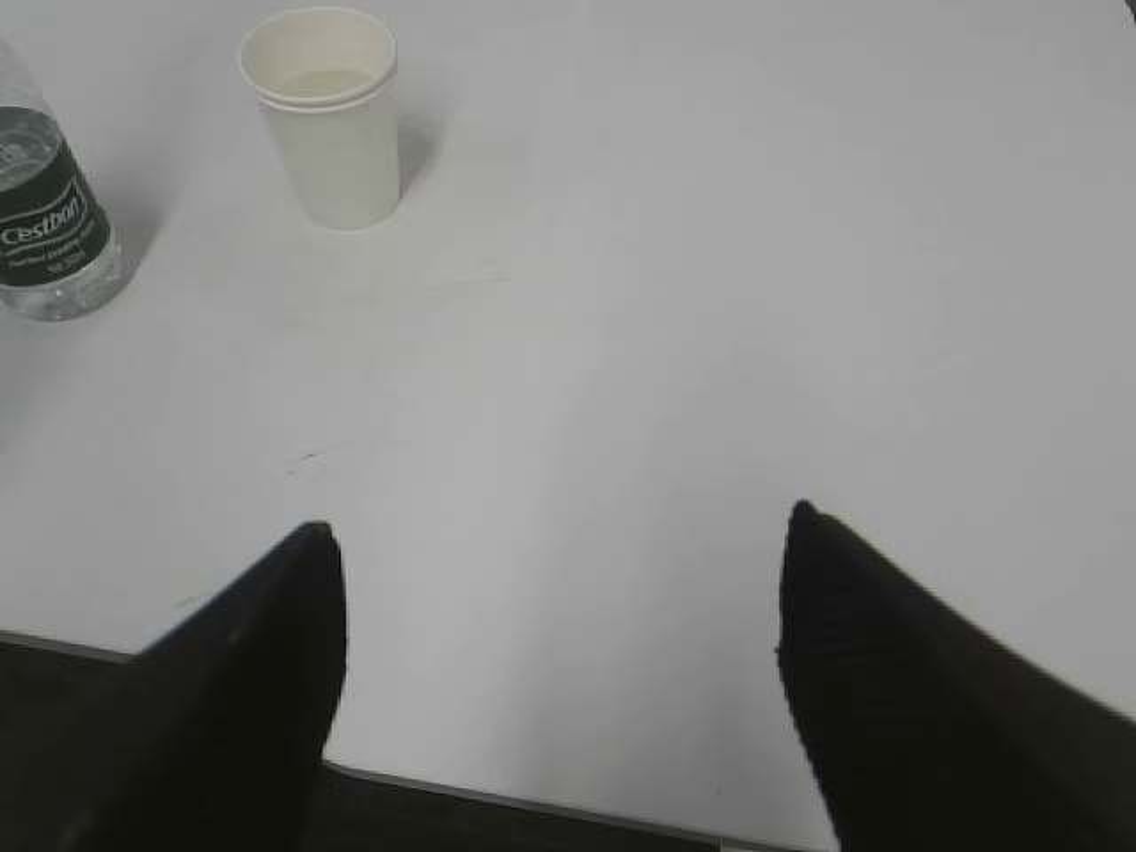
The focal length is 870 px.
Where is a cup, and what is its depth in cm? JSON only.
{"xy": [329, 116], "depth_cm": 37.9}
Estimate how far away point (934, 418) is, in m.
0.399
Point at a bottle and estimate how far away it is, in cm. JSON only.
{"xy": [48, 203], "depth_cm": 36.6}
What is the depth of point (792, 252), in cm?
45.5
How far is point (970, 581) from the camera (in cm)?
35.4
